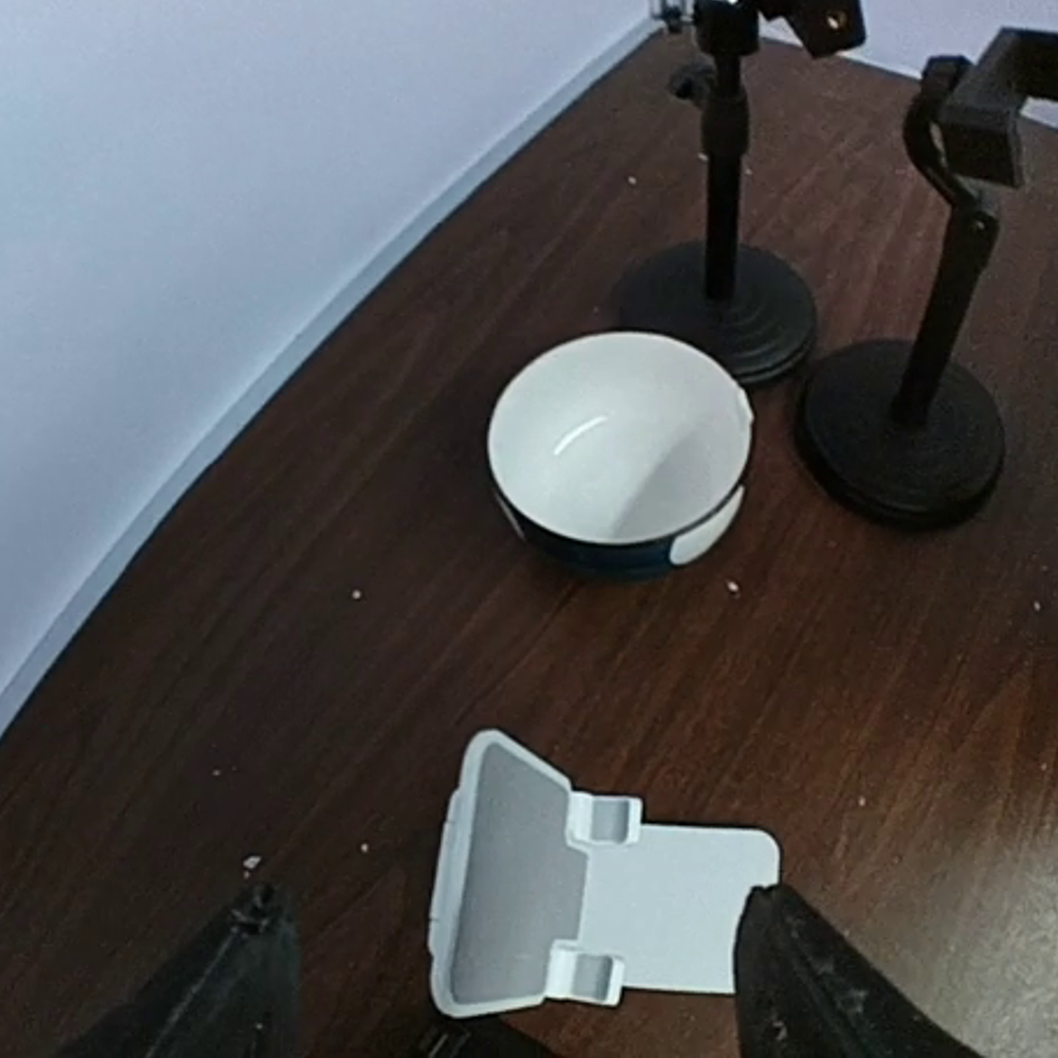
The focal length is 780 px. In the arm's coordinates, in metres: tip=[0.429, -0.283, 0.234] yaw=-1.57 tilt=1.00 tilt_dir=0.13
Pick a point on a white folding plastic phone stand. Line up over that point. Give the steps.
White folding plastic phone stand: at (567, 901)
Where the gripper would land: (607, 948)
Error right in the image ≈ -0.010 m
Error up in the image ≈ 0.014 m
Image right, in the arm's axes = (cos(yaw), sin(yaw)) = (cos(-1.57), sin(-1.57)) = (0.001, -1.000)
Image up, in the arm's axes = (-sin(yaw), cos(yaw)) = (1.000, 0.001)
Move = error right * image right + error up * image up = -0.010 * (0.001, -1.000) + 0.014 * (1.000, 0.001) = (0.014, 0.010) m
Goal = tip + move = (0.429, -0.283) + (0.014, 0.010) = (0.443, -0.273) m
Distance to move = sqrt(0.014^2 + 0.010^2) = 0.017 m
Lined up before moving (within 0.02 m)? 0.017 < 0.02, so yes
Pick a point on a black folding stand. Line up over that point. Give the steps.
Black folding stand: at (896, 425)
Where the gripper would land: (607, 948)
Error right in the image ≈ 0.153 m
Error up in the image ≈ 0.225 m
Image right, in the arm's axes = (cos(yaw), sin(yaw)) = (cos(-1.57), sin(-1.57)) = (0.001, -1.000)
Image up, in the arm's axes = (-sin(yaw), cos(yaw)) = (1.000, 0.001)
Move = error right * image right + error up * image up = 0.153 * (0.001, -1.000) + 0.225 * (1.000, 0.001) = (0.225, -0.153) m
Goal = tip + move = (0.429, -0.283) + (0.225, -0.153) = (0.654, -0.436) m
Distance to move = sqrt(0.225^2 + (-0.153)^2) = 0.272 m
Lined up before moving (within 0.02 m)? 0.272 >= 0.02, so no
